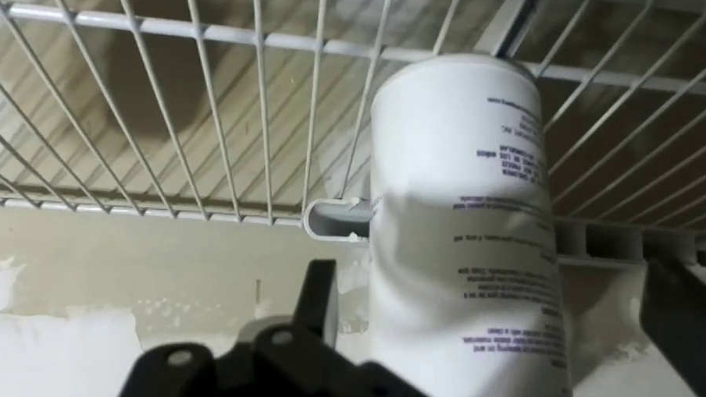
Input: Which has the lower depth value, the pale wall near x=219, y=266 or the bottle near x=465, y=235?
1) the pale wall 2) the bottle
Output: 2) the bottle
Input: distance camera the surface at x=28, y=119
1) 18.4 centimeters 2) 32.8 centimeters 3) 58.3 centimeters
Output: 2) 32.8 centimeters
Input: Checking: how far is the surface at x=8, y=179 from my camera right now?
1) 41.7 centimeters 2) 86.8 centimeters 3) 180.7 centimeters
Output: 1) 41.7 centimeters
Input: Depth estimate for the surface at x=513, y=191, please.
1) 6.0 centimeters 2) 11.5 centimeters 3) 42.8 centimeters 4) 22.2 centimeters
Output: 4) 22.2 centimeters
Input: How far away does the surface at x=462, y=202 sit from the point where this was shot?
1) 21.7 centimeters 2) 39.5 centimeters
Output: 1) 21.7 centimeters
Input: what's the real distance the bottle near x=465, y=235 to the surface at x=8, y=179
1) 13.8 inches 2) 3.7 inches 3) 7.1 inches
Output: 1) 13.8 inches
